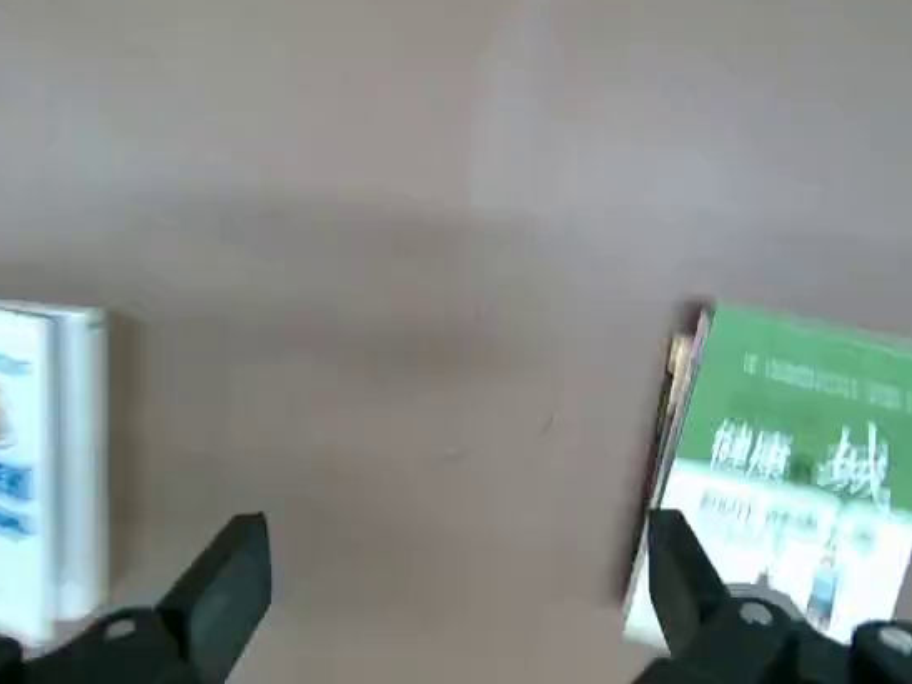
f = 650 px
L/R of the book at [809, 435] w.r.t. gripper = right
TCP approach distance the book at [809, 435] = 11 inches
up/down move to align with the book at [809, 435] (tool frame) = down by 3 inches
